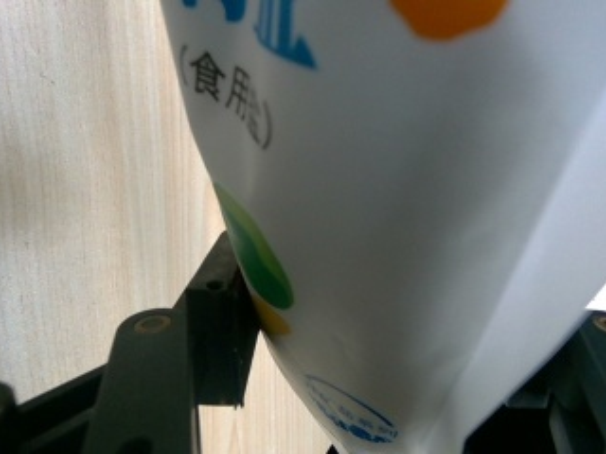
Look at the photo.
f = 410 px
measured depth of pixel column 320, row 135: 52 mm
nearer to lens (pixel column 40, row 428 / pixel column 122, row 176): Pixel column 40, row 428
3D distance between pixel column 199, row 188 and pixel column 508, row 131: 183 mm
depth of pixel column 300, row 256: 66 mm
